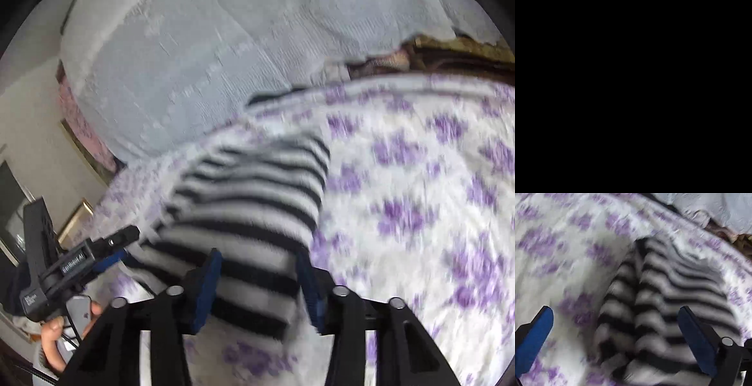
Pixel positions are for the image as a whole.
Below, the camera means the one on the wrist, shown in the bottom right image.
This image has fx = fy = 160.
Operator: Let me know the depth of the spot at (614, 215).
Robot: 30.4cm
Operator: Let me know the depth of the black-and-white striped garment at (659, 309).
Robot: 15.6cm
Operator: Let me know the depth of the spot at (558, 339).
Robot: 13.5cm
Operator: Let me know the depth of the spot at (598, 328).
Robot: 14.4cm
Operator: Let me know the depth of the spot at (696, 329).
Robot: 9.2cm
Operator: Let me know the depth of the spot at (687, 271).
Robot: 23.6cm
